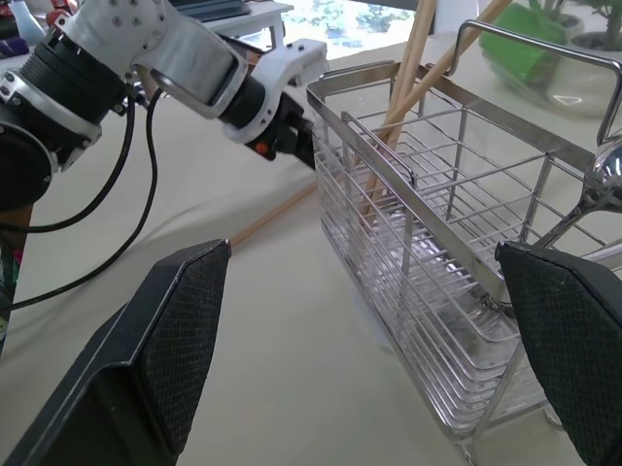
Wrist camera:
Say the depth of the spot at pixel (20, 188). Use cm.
Roughly 25.8 cm from the viewpoint.
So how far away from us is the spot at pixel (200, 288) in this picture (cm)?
I'd say 8.0 cm.
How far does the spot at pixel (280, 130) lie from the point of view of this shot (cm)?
I'd estimate 34.5 cm.
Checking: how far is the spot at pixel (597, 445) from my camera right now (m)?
0.065 m, roughly.
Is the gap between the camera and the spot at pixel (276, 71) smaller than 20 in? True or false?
true
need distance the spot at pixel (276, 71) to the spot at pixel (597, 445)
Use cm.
About 33.0 cm.
